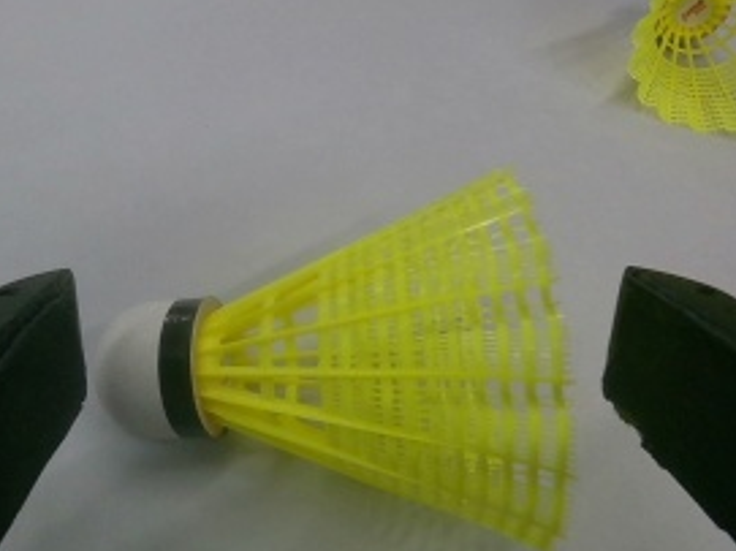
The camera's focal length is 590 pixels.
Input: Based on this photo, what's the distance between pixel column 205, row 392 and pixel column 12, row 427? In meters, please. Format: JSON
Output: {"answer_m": 0.04}
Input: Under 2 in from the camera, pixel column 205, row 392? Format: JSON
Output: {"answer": false}
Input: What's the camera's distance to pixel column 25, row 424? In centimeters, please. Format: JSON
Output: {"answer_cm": 7}
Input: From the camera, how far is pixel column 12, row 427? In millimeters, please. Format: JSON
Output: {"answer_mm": 67}
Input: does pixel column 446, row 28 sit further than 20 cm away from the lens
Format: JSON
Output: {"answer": true}
